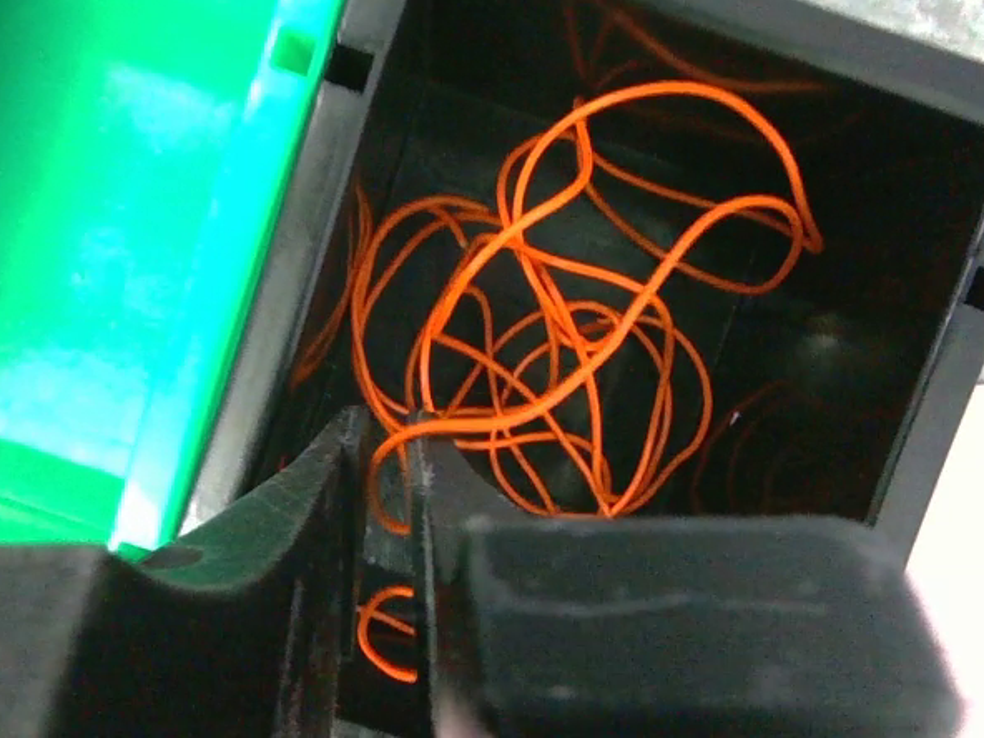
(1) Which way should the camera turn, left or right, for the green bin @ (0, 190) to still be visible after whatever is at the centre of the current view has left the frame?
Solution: Left.
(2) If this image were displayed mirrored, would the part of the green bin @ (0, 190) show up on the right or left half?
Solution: Right.
